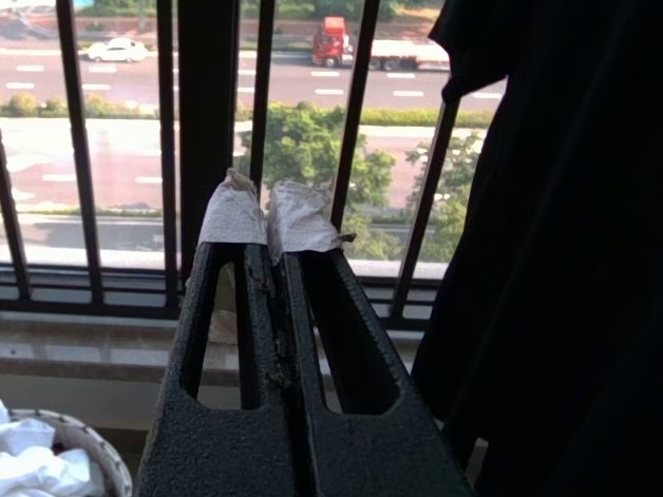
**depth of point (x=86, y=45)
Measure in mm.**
899 millimeters.

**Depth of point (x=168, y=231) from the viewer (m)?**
1.116 meters.

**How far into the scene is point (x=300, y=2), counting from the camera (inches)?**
34.8 inches.

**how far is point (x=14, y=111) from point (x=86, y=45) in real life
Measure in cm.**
15.8 centimeters.

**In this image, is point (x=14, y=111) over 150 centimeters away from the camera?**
No.

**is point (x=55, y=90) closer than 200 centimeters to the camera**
Yes.

